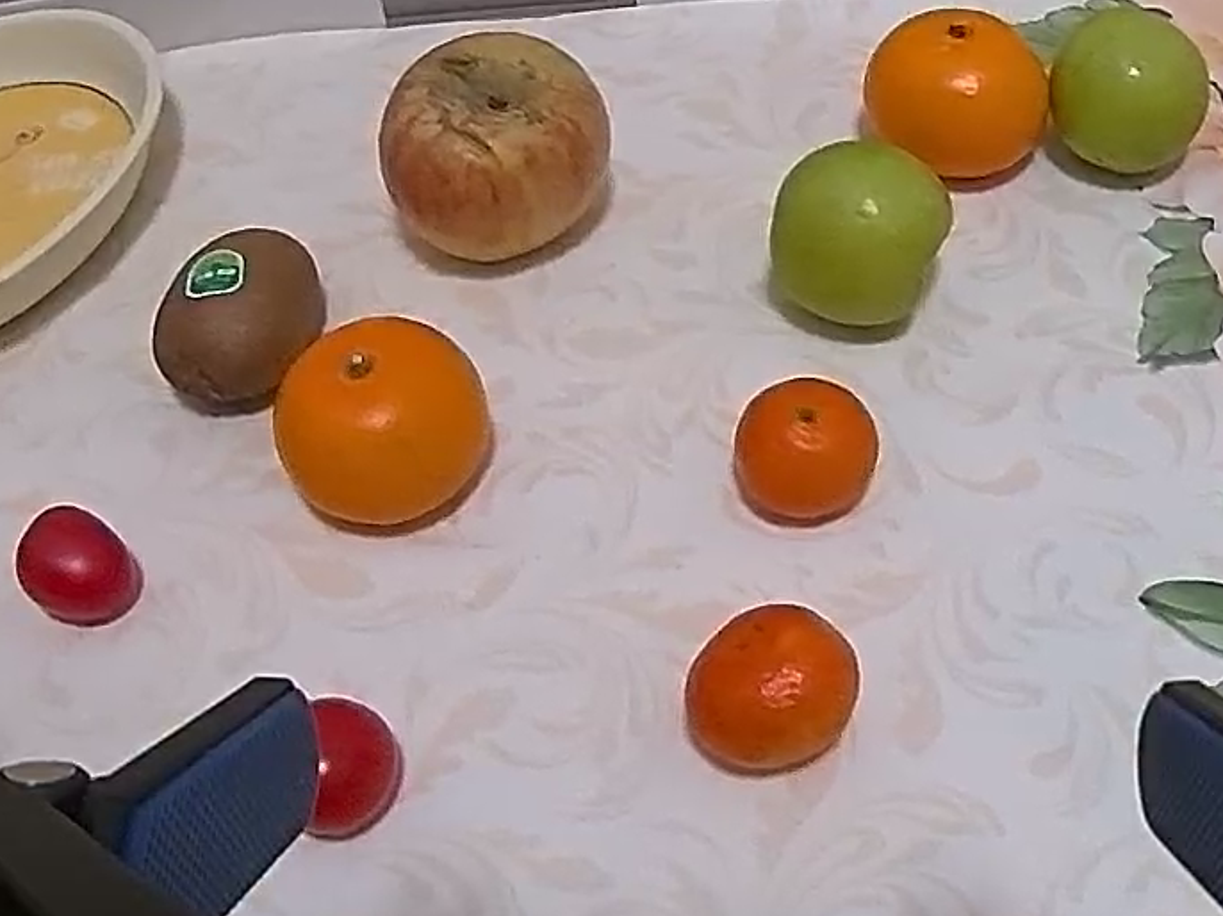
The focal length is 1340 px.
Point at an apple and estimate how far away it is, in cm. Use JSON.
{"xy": [494, 145], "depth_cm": 38.2}
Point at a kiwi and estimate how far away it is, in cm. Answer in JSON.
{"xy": [238, 319], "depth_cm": 37.0}
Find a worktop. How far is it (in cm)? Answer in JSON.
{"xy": [523, 890], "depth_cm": 28.5}
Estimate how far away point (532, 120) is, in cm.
38.8
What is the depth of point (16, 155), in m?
0.48
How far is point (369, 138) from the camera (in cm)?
47.3
